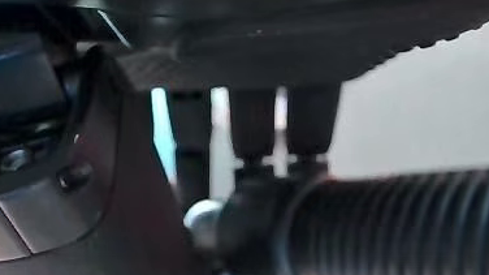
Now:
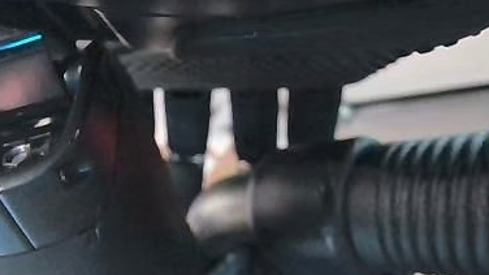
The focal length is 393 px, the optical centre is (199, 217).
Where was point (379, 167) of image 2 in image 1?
moved
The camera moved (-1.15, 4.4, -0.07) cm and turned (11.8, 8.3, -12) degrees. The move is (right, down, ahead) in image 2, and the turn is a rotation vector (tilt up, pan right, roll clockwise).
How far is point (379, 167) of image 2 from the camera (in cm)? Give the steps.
In image 1: it moved, so can't triangulate
Estimated depth ≈ 7.8 cm
